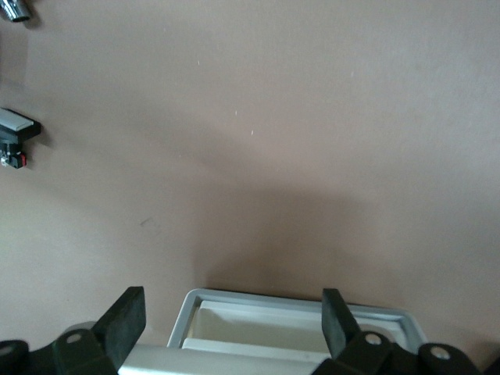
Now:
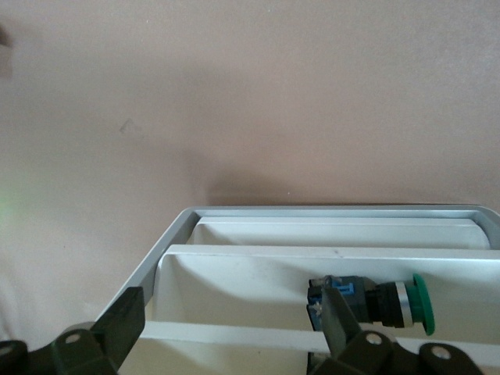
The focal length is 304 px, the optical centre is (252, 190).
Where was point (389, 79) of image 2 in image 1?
[354, 226]
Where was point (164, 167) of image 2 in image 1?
[174, 255]
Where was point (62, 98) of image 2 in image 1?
[92, 192]
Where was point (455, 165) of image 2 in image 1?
[391, 283]
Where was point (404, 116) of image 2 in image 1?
[361, 249]
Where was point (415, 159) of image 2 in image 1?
[365, 277]
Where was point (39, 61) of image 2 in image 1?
[77, 163]
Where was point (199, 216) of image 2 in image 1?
[201, 299]
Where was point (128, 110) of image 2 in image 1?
[150, 211]
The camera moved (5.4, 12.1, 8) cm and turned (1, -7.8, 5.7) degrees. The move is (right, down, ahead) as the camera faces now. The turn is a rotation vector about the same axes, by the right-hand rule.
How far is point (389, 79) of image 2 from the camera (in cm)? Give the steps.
In image 1: (354, 226)
Lens distortion: small
Without the rotation = (354, 226) rotated by (-1, 7.8, -5.7) degrees = (406, 221)
Shift in y = 221 − 79 = 142 px
Pixels from centre = 221 − 190 = 31 px
Depth = (focal length × move down − pixels from centre × move ahead) / shift = (304 × 12.1 − 31 × 8) / 142 = (3678.4 − 248) / 142 = 3430.4 / 142 = 24.2 cm
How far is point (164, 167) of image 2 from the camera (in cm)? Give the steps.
In image 1: (174, 255)
Lens distortion: small
Without the rotation = (174, 255) rotated by (-1, 7.8, -5.7) degrees = (223, 264)
Shift in y = 264 − 167 = 97 px
Pixels from centre = 264 − 190 = 74 px
Depth = (focal length × move down − pixels from centre × move ahead) / shift = (304 × 12.1 − 74 × 8) / 97 = (3678.4 − 592) / 97 = 3086.4 / 97 = 31.8 cm
